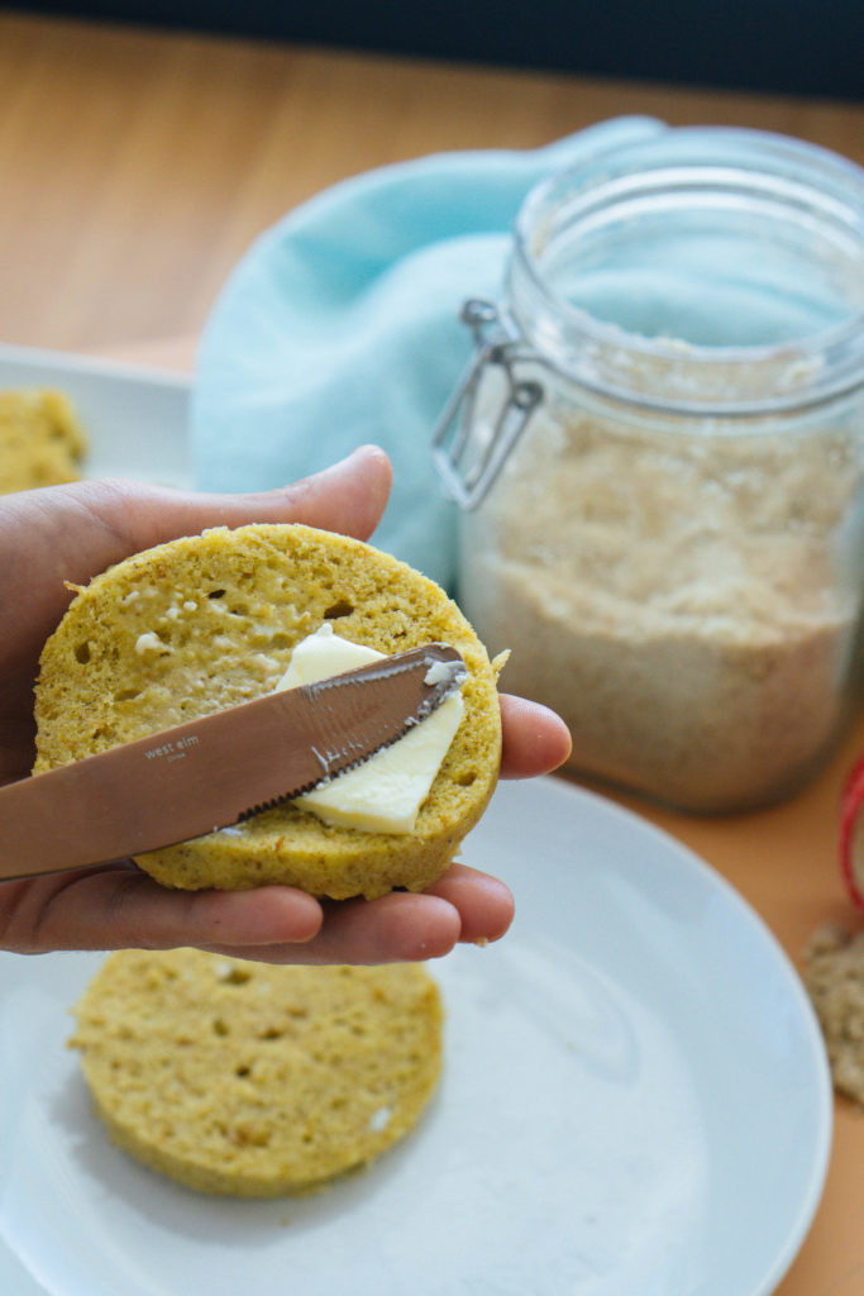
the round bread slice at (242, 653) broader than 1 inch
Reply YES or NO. YES
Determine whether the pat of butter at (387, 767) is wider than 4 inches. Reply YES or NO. NO
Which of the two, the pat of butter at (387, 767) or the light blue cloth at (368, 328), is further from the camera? the light blue cloth
